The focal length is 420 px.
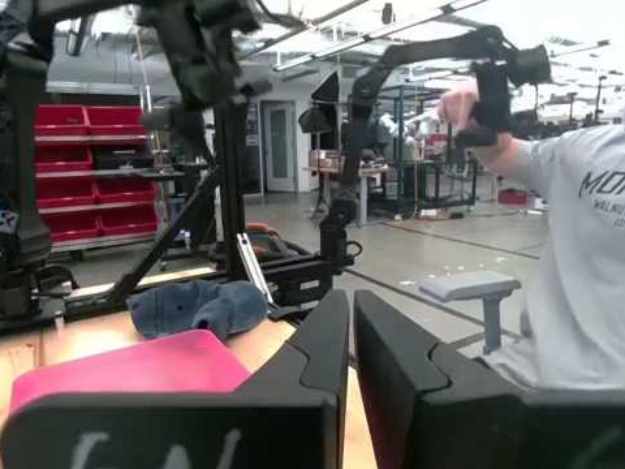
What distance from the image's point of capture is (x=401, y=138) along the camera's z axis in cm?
491.9

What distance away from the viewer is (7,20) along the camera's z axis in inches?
21.66

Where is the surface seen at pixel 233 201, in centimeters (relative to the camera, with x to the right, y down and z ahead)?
(-15.0, -6.3, 80.3)

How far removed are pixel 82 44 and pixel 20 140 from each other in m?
4.83

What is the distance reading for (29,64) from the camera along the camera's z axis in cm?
58.1

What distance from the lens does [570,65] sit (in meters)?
4.64

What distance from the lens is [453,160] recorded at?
16.288 ft

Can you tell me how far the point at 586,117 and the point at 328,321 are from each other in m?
5.72

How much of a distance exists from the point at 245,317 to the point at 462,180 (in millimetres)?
4812

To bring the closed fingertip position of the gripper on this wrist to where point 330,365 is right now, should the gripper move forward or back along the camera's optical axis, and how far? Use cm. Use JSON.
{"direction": "back", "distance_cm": 4.2}

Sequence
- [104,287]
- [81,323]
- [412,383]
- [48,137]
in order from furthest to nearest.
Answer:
[48,137] → [104,287] → [81,323] → [412,383]

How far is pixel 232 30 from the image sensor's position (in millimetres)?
535

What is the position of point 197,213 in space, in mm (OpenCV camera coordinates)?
(-216, -40, 791)

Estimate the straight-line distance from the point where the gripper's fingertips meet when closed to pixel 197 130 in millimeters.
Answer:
502

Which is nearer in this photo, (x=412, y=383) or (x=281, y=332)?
(x=412, y=383)

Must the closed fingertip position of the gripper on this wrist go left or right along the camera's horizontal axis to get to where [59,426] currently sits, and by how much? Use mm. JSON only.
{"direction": "left", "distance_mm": 31}

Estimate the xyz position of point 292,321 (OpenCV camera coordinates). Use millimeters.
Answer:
(-33, 141, 685)

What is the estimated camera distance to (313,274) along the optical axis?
3.004 ft

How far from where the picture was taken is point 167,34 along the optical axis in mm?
512

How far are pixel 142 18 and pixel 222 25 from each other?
4.06 inches

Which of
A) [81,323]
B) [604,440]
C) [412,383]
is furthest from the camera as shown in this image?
[81,323]

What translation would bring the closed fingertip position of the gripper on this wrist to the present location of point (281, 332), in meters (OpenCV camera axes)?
(-0.056, 0.125, 0.512)

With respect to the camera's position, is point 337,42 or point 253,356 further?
point 337,42

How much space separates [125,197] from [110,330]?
3.39m

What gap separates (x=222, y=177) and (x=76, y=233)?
336.4 cm

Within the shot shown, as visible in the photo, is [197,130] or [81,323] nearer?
[197,130]

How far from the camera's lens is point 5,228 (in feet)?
1.98
